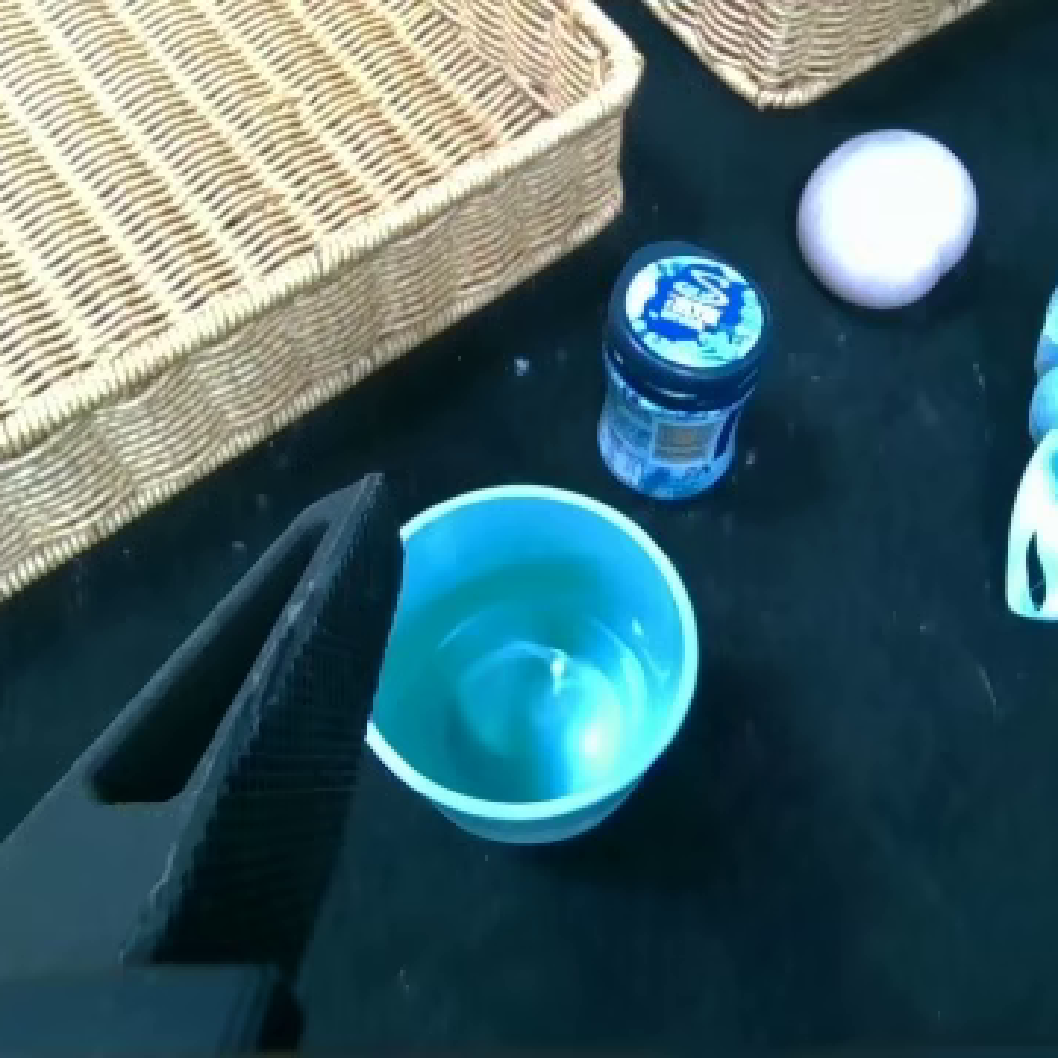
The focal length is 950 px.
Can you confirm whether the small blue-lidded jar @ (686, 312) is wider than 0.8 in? yes
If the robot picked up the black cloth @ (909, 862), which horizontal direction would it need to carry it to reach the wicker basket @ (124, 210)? left
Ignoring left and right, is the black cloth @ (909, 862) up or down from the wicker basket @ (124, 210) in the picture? down
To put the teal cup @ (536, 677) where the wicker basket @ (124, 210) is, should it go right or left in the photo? left
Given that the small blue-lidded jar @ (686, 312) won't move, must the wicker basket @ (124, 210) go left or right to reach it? right
